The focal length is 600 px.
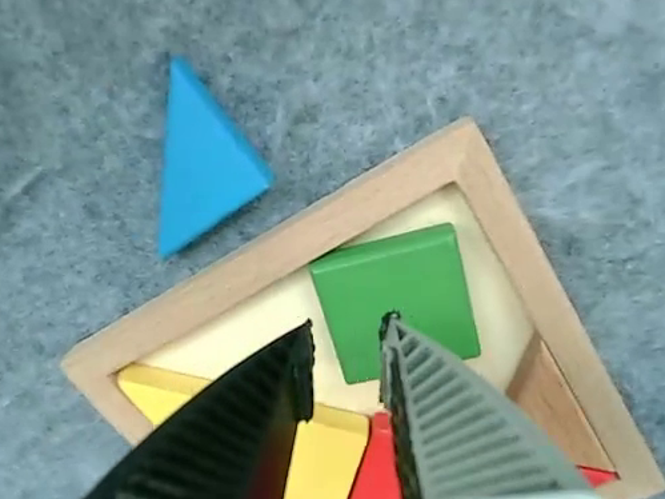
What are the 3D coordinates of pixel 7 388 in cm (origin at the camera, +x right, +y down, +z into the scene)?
(-9.1, 3.9, 17.2)

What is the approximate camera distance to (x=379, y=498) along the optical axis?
170mm

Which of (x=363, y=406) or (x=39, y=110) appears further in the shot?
(x=363, y=406)

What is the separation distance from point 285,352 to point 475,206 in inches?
2.14

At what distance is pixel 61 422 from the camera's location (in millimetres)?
176

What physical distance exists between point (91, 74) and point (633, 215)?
0.131m

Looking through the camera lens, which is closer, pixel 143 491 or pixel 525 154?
pixel 143 491

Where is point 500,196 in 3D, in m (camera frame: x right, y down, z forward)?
(0.038, -0.012, 0.136)

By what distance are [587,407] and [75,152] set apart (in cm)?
14.4

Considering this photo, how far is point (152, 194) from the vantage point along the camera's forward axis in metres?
0.148

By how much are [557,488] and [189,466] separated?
0.052m

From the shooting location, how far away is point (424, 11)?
0.129m

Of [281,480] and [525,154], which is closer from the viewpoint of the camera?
[281,480]

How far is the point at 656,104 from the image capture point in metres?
0.134

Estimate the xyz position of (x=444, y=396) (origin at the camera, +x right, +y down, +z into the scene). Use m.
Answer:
(0.019, 0.025, 0.102)

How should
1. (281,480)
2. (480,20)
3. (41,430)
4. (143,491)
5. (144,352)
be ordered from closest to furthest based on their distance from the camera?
1. (143,491)
2. (281,480)
3. (480,20)
4. (144,352)
5. (41,430)

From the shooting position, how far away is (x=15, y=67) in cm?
13.8

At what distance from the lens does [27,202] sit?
150 mm

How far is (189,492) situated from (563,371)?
105 mm

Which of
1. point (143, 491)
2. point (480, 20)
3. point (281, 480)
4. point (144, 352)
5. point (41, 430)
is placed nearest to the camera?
point (143, 491)

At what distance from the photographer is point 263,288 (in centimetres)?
15.1

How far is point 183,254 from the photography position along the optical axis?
0.505 ft
